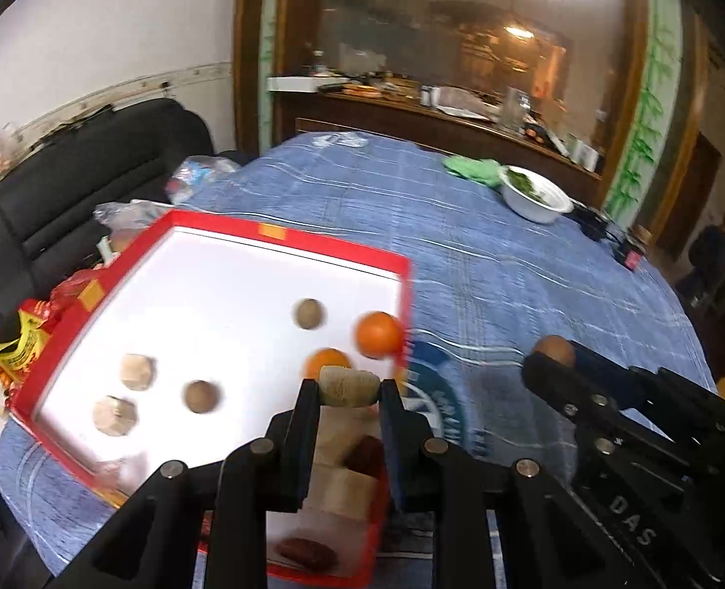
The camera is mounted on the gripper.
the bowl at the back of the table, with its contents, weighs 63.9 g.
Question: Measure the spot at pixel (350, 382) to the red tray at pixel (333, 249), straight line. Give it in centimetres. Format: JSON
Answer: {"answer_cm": 18.5}

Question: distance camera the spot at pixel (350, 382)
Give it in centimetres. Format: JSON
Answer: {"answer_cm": 11.3}

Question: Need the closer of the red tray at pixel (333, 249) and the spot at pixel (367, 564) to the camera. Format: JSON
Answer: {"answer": "spot at pixel (367, 564)"}

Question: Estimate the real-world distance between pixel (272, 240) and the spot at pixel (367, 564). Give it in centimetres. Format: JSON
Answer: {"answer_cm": 27.3}

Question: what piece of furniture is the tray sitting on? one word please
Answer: table

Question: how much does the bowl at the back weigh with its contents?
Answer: the bowl and its contents weigh 63.9 g.

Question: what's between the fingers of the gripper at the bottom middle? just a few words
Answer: a pale, chunky lump

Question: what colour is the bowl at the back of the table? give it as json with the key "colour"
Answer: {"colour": "white"}

